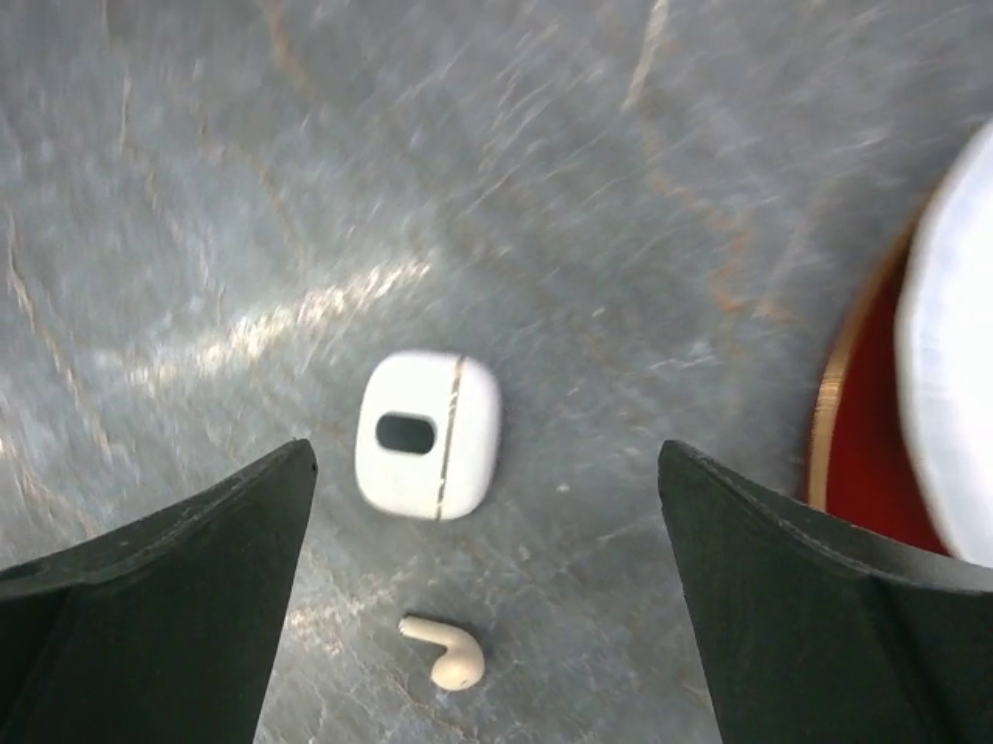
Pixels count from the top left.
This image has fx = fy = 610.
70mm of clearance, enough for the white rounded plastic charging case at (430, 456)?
Yes.

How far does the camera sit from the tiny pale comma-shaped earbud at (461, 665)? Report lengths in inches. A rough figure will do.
8

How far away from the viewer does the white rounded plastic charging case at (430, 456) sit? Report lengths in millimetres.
187

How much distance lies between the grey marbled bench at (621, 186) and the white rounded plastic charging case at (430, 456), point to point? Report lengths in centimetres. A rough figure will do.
12

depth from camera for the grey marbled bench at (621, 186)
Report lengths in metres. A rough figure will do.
0.22

